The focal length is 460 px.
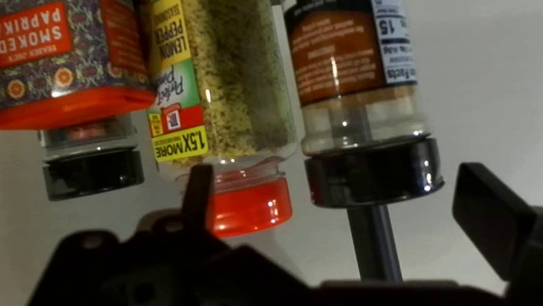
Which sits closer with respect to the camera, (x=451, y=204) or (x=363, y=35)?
(x=363, y=35)

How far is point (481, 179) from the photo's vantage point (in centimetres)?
14.9

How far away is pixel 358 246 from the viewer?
0.33 meters

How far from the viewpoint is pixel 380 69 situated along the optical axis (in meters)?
0.17

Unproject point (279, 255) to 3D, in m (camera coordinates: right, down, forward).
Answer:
(0.008, 0.103, 0.467)

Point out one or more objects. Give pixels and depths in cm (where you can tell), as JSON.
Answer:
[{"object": "pepper bottle", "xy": [231, 64], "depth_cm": 21.1}, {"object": "spice bottle", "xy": [350, 58]}]

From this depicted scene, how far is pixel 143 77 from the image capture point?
0.21 metres

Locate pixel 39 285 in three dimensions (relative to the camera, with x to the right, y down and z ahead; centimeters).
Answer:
(-4.7, 2.7, 9.3)

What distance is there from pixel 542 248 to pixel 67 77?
0.17 meters

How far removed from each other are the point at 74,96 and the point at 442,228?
434 mm

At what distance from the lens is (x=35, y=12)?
0.599 feet

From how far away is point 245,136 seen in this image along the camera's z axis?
0.692 ft

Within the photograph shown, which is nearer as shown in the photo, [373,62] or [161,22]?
[373,62]

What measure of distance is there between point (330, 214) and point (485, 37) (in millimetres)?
256

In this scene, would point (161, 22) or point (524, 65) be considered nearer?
point (161, 22)

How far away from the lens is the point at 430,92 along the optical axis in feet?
1.64

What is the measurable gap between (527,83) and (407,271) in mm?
246

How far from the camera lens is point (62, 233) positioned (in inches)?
16.92
